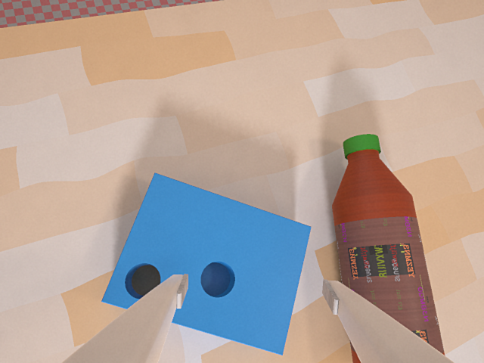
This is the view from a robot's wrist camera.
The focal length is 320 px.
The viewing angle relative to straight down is 20 deg.
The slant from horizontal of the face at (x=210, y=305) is 0 deg.
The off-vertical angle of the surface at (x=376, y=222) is 59 deg.
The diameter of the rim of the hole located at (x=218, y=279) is 2.4 cm.
